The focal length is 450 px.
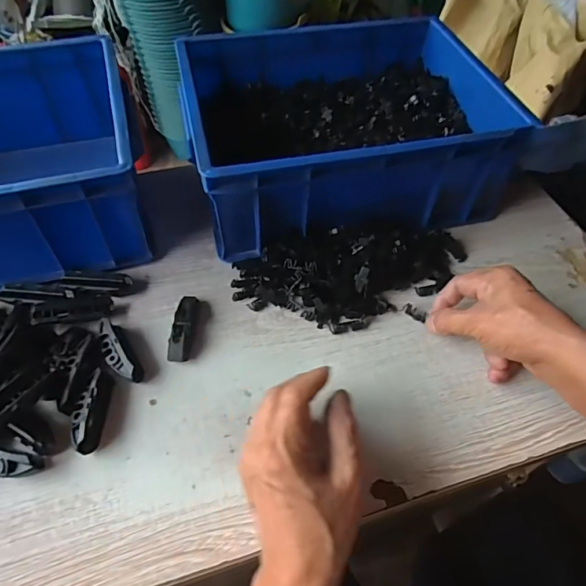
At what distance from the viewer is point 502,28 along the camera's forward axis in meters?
1.380

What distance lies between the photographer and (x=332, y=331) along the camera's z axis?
44.6 cm

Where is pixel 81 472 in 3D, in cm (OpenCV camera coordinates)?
(-16.8, 14.3, 36.1)

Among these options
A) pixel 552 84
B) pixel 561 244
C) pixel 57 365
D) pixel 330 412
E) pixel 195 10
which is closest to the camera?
pixel 330 412

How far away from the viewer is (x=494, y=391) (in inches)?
16.10

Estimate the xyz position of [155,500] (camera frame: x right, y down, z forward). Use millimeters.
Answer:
(-106, 160, 350)

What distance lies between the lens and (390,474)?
36.6cm

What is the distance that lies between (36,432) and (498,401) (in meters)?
0.392

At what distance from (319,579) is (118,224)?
13.60 inches

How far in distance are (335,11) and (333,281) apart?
163.7cm

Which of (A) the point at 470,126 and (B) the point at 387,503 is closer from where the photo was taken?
(B) the point at 387,503

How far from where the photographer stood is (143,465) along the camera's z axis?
36.6 centimetres

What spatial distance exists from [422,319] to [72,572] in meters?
0.355

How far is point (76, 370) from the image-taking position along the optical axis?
393 millimetres

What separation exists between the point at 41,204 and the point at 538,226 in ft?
1.752

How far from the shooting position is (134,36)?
139.8cm

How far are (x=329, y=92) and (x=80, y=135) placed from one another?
1.058ft

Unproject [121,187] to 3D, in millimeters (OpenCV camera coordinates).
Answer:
(-154, -94, 407)

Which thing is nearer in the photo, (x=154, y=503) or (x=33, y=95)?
(x=154, y=503)

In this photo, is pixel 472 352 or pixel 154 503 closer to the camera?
pixel 154 503

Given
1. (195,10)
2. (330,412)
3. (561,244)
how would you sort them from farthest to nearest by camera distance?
1. (195,10)
2. (561,244)
3. (330,412)

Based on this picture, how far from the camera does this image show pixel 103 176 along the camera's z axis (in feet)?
1.285

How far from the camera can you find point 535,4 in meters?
1.231
